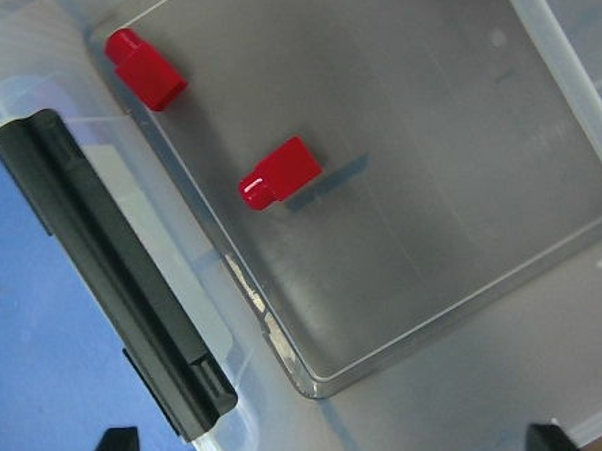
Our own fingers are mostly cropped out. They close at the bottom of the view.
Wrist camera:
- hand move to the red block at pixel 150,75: 4.2in to the left, 4.7in up, 11.4in forward
